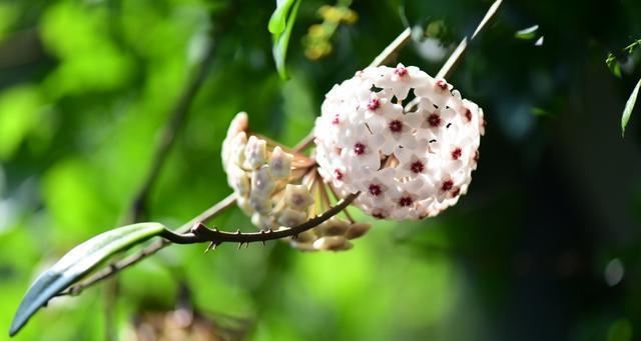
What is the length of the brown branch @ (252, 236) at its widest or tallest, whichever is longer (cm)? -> 8.3
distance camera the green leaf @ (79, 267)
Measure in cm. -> 64.4
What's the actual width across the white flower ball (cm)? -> 7.2
